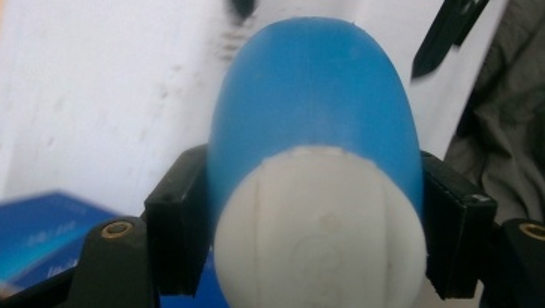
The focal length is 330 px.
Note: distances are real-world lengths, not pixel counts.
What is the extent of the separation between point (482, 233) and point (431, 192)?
0.049 feet

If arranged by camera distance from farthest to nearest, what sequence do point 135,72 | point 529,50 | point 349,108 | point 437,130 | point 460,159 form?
point 460,159 > point 529,50 > point 135,72 > point 437,130 > point 349,108

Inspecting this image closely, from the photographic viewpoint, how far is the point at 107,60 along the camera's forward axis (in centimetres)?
35.1

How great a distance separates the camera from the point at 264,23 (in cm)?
32.7

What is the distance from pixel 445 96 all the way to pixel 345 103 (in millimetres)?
289

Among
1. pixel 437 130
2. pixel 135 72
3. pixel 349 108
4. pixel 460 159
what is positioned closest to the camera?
pixel 349 108

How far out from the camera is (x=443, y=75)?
315 millimetres

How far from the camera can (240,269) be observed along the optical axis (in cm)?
6.2

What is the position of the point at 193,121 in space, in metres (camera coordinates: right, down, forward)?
(-0.084, -0.034, 0.345)

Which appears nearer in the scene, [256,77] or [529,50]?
[256,77]

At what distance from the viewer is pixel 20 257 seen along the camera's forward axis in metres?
0.24

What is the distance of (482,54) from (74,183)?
0.45 m

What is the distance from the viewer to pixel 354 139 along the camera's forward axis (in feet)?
0.23

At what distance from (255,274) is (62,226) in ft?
1.03

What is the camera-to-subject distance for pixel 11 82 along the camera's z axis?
366mm

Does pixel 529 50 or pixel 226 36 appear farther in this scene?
pixel 529 50

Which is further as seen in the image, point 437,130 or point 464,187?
point 437,130

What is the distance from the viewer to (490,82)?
41.8 centimetres

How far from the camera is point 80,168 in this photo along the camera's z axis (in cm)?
36.5

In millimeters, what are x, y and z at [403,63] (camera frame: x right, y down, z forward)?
(128, -89, 317)

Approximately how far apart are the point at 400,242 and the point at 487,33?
1.080 ft

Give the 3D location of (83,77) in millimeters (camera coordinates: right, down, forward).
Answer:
(-209, -85, 355)
